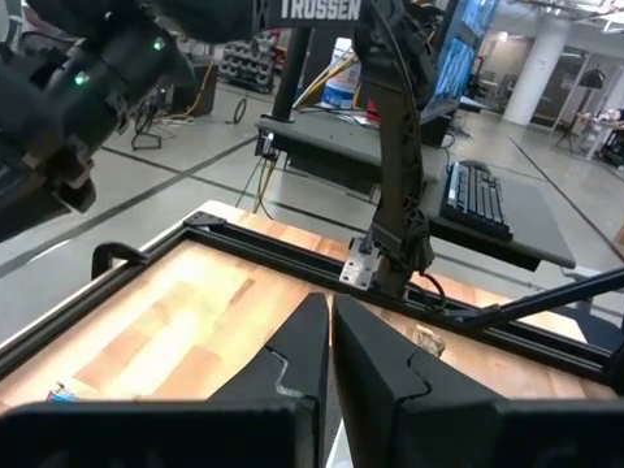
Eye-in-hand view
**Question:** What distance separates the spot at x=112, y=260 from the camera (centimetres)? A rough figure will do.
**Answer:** The camera is 61 centimetres from the spot at x=112, y=260.

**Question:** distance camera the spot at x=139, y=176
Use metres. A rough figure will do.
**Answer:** It's 2.86 metres away.

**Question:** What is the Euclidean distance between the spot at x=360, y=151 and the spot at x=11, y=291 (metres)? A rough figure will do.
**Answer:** They're about 1.55 metres apart.

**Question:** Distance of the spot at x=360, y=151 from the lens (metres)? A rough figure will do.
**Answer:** Somewhere near 0.98 metres.

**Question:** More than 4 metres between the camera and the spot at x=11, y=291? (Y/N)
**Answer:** N

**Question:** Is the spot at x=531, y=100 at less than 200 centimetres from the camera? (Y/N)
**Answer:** N

